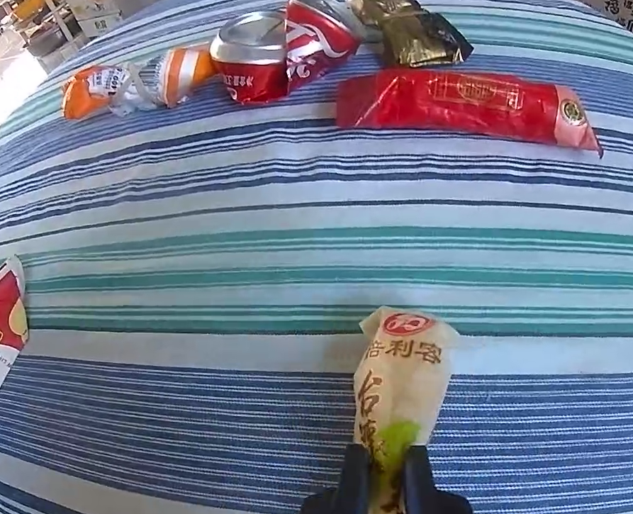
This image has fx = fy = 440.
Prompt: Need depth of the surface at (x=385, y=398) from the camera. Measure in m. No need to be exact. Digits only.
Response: 0.12

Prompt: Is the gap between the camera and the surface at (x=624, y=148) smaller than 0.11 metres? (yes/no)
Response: no

